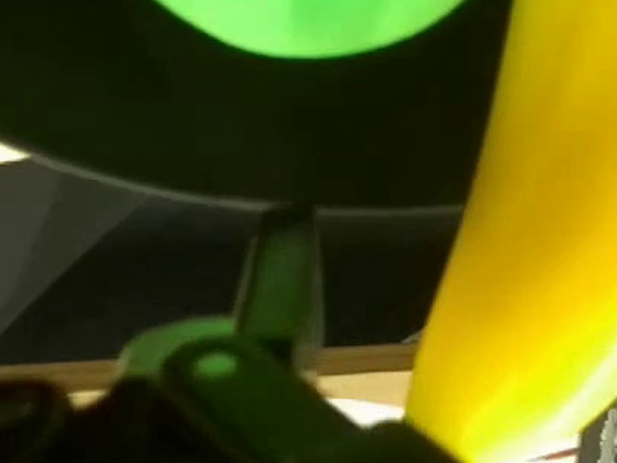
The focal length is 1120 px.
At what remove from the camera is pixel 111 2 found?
7.04 inches

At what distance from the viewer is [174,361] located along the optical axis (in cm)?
11.8

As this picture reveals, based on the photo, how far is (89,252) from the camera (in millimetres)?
1211

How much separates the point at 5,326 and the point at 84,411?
3.621ft

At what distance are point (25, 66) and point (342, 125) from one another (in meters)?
0.048

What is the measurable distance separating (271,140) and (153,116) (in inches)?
0.74

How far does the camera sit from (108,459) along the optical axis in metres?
0.113

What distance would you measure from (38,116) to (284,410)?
3.08 inches

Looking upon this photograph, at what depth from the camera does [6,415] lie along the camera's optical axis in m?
0.108

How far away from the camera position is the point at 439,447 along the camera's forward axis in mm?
94

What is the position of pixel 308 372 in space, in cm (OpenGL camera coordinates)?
(0.0, -1.7, -13.4)

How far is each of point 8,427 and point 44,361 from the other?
3.285 ft

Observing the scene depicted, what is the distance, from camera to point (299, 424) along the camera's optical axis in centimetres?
10.3

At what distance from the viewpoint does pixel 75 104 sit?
17.2 cm

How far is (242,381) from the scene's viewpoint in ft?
0.375

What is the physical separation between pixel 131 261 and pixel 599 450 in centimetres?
54.4

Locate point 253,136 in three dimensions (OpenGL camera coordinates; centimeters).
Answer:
(-0.8, 1.5, -18.1)

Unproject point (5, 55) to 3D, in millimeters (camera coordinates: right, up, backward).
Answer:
(-43, 26, -169)
